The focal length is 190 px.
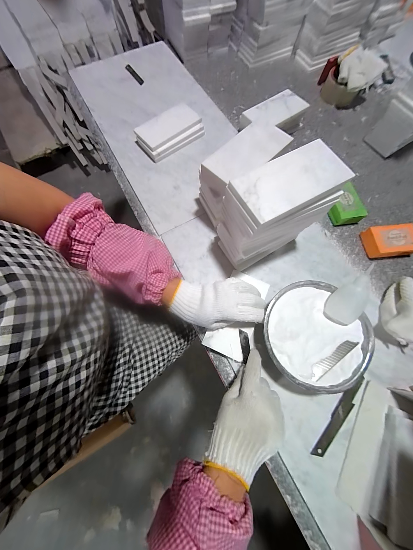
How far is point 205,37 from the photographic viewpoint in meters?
0.539

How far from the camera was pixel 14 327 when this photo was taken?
0.415 ft

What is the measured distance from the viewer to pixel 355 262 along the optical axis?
40.2 cm

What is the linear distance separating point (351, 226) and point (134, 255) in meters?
0.463

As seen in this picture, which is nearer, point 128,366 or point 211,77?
point 128,366

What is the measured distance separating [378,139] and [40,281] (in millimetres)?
748

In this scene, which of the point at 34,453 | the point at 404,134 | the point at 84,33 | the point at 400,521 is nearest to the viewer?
the point at 34,453

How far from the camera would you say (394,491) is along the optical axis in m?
0.278

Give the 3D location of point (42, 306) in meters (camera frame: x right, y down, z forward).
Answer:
(-0.126, 0.024, 0.146)

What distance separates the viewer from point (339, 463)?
0.964 ft

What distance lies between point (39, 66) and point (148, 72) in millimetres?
1245

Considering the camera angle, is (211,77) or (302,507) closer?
(302,507)

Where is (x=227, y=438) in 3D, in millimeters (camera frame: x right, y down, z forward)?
(26, 203, 237)

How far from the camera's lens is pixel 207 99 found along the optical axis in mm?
540

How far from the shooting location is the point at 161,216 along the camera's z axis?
41.7cm

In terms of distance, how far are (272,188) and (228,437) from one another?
0.317 meters

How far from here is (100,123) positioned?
49.9cm

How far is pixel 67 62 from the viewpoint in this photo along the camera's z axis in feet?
3.739

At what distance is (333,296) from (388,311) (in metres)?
0.129

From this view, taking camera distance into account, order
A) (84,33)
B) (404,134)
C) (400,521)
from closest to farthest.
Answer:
(400,521) < (404,134) < (84,33)

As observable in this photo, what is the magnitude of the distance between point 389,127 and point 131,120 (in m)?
0.634

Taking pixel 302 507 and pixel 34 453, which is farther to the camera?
pixel 302 507

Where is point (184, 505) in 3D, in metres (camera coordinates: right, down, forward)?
(-0.023, 0.247, 0.204)
